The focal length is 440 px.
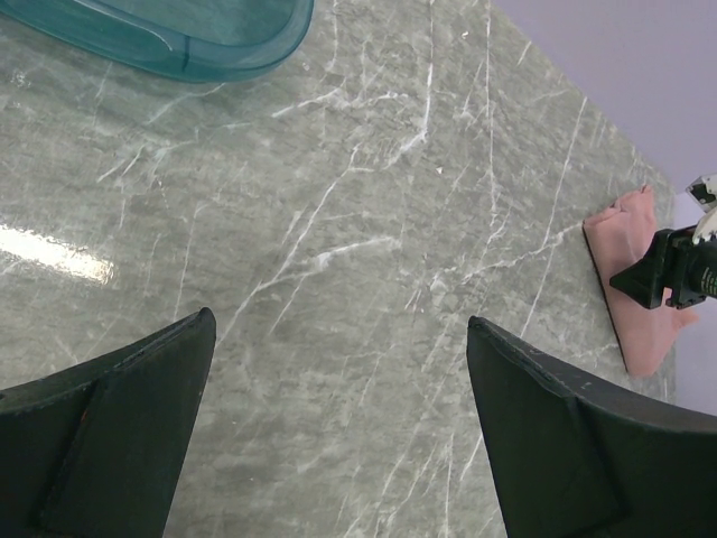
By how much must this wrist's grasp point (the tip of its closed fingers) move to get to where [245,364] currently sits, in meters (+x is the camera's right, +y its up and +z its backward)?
(-0.078, -0.053, -0.183)

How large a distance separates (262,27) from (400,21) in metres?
0.18

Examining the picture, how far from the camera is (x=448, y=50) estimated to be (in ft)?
1.71

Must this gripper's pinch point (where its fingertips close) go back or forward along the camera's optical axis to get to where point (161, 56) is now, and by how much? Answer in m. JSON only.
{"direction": "forward", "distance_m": 0.102}

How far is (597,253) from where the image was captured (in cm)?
62.7

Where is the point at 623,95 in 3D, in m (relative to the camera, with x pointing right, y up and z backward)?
(0.428, 0.282, -0.696)

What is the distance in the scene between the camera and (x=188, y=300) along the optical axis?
1.035 ft

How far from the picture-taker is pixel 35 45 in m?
0.28

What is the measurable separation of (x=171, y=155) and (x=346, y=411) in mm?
248

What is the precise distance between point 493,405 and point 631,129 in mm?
827

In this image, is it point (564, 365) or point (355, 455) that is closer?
point (564, 365)

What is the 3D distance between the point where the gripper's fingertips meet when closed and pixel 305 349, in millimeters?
221

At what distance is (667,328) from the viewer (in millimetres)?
663

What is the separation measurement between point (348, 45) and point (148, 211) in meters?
0.26

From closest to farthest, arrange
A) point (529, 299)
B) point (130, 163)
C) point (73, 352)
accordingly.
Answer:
point (73, 352), point (130, 163), point (529, 299)

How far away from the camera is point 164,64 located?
0.26 meters

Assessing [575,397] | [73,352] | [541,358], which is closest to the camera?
[575,397]

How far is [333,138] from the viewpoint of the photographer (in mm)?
408

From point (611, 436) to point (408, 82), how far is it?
0.47 metres

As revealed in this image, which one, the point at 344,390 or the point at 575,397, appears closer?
the point at 575,397

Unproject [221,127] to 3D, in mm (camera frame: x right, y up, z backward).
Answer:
(-108, 115, -348)

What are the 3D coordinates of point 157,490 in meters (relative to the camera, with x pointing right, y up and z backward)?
(-0.050, -0.055, -0.108)

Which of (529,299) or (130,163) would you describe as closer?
(130,163)

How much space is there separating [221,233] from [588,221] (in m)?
0.54

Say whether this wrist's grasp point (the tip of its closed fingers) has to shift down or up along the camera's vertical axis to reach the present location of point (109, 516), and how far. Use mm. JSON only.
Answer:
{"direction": "down", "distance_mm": 32}

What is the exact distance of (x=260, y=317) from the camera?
1.127ft

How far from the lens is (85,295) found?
28.0cm
